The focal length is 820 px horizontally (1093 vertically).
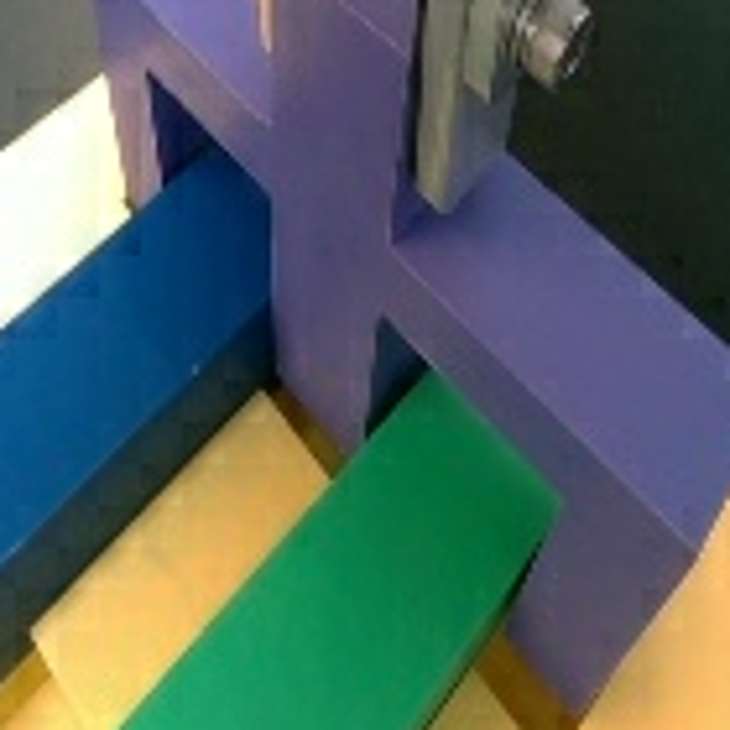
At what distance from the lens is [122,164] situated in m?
0.223

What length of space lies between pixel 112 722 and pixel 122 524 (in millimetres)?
33

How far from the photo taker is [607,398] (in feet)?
0.452

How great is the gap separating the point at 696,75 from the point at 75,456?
206 mm

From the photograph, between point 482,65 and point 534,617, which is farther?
point 534,617

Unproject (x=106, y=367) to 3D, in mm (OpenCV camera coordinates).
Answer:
(-58, 0, 182)

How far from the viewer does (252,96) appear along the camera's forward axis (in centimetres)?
16.2

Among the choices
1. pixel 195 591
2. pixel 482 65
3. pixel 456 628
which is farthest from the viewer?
pixel 195 591

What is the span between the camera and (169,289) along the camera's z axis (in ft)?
0.626

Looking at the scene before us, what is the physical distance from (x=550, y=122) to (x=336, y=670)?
0.646 ft

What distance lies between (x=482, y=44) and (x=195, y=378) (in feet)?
0.320

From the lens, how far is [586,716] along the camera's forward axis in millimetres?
188

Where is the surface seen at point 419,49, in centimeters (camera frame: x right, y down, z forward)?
(0.8, -3.7, 12.3)

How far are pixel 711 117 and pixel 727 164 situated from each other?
0.041ft

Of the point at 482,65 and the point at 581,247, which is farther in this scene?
the point at 581,247

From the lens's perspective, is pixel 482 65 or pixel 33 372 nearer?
pixel 482 65

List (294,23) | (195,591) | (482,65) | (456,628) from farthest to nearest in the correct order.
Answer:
(195,591), (456,628), (294,23), (482,65)

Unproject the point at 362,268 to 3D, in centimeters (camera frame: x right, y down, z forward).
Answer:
(-0.1, -1.4, 15.8)

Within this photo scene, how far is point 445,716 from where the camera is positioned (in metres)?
0.186

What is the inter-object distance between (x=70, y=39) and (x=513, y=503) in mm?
249

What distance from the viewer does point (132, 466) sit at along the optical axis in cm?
18.4

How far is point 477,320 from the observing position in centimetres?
14.3

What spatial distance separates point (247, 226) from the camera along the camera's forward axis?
0.655 feet
